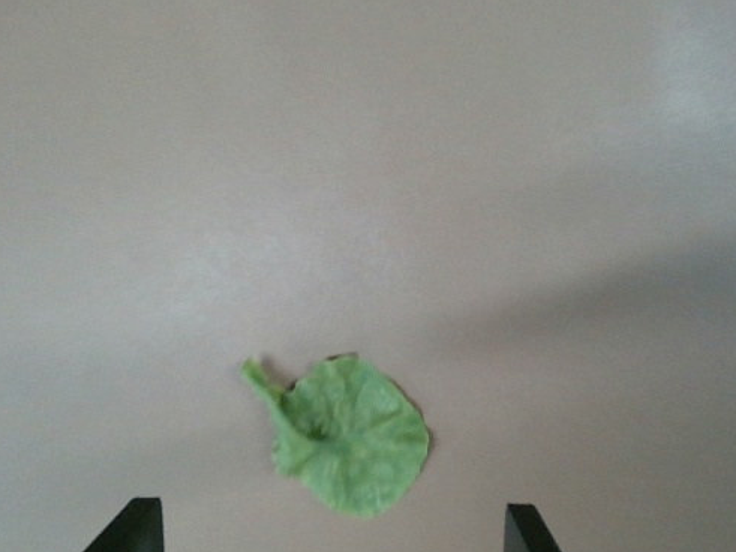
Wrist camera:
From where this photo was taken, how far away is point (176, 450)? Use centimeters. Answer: about 42.9 cm
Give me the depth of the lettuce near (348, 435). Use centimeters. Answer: about 40.4 cm
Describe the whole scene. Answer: A single green leaf with a short stem lies on a plain, greyish-beige surface with soft patches of light and shadow. Two dark tips, probably the gripper's fingers, poke in at the bottom edge of the view.
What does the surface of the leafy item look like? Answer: It looks slightly wrinkled, with paler veins running through it.
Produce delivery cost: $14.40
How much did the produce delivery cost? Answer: The produce delivery cost $14.40.
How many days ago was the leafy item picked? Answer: The photo can't show when it was picked, so I can't tell.
